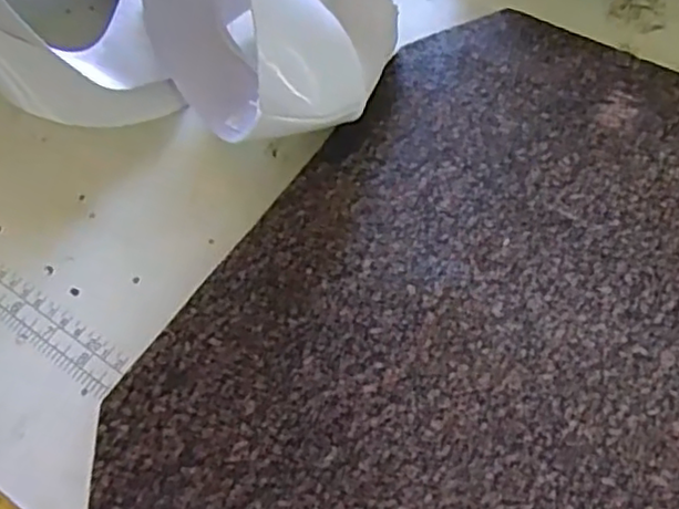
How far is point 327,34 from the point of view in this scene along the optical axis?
338mm

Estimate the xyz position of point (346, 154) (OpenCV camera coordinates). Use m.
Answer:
(0.004, -0.051, 0.362)

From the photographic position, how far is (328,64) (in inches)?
13.46

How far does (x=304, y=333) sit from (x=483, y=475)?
9.8cm

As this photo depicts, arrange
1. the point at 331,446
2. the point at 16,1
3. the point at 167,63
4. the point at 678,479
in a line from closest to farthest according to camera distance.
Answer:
the point at 678,479 < the point at 331,446 < the point at 167,63 < the point at 16,1

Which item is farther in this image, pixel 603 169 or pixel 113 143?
pixel 113 143

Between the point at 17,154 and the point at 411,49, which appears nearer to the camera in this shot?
the point at 411,49

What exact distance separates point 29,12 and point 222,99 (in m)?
0.15

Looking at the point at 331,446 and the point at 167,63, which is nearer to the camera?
the point at 331,446

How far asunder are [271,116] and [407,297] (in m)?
0.11

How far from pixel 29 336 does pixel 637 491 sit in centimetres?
28.8

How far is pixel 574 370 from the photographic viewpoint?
0.29m

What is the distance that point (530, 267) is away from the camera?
31.4 centimetres

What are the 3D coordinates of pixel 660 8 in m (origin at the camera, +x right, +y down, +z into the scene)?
(0.183, -0.140, 0.389)

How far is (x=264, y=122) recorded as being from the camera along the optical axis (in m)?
0.34

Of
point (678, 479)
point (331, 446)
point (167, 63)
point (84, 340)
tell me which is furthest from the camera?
point (167, 63)

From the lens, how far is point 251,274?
1.115 ft

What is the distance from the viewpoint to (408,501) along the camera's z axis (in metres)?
0.28

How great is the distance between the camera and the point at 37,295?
0.38 metres

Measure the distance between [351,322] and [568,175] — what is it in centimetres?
12.5

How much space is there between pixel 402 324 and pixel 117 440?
13.0 centimetres

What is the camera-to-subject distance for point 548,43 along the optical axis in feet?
1.22

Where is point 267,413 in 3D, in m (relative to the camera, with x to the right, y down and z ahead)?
(-0.030, 0.067, 0.307)
